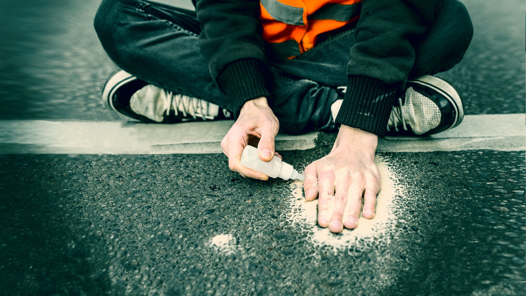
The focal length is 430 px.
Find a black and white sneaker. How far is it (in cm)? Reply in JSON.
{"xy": [421, 107], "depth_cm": 84.3}
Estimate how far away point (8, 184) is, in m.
0.802
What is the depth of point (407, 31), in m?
0.750
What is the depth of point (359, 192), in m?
0.683
